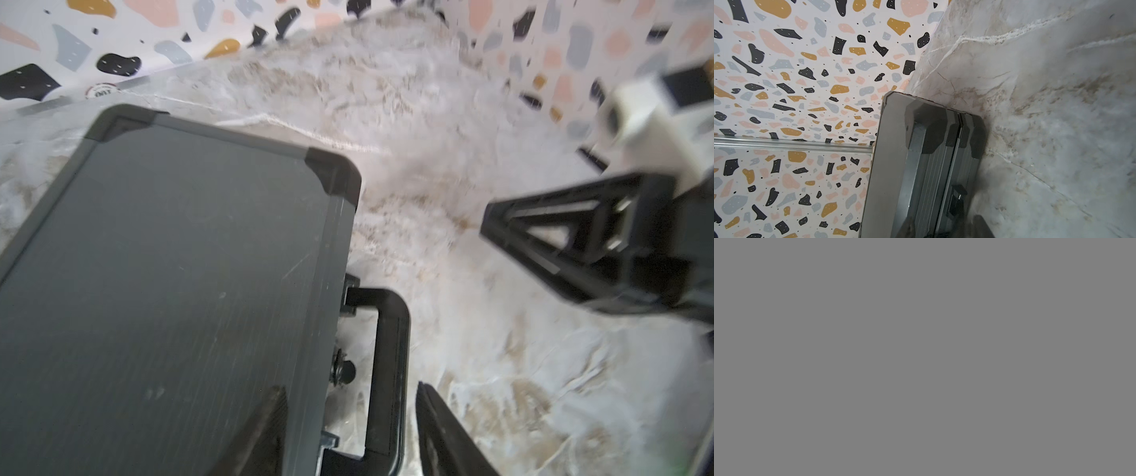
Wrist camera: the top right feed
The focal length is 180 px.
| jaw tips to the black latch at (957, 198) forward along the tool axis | 9 cm. |
